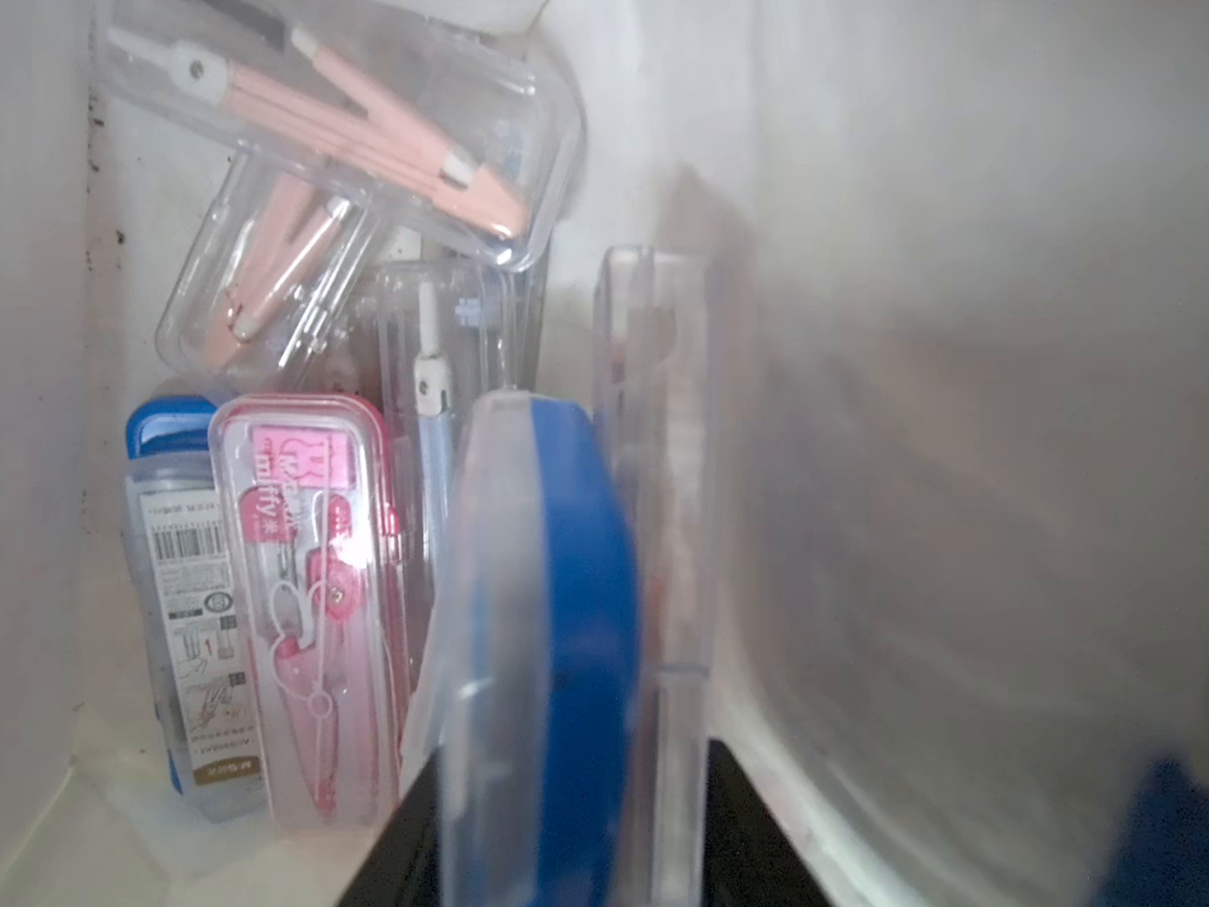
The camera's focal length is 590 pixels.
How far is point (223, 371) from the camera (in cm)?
17.6
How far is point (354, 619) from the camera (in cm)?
17.6
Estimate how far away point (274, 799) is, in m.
0.199
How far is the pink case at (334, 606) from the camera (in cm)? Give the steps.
Physical size ≈ 4.6 cm
Opposite edges: (246, 617), (398, 599)
Apparent size = √((398 − 246)² + (617 − 599)²) = 153 px
Depth = focal length × physical size ÷ apparent size = 590 × 4.6 ÷ 153 = 17.7 cm
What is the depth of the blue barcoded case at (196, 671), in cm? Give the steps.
Physical size ≈ 14.4 cm
Opposite edges: (160, 397), (216, 821)
Apparent size = √((216 − 160)² + (821 − 397)²) = 428 px
Depth = focal length × physical size ÷ apparent size = 590 × 14.4 ÷ 428 = 19.9 cm
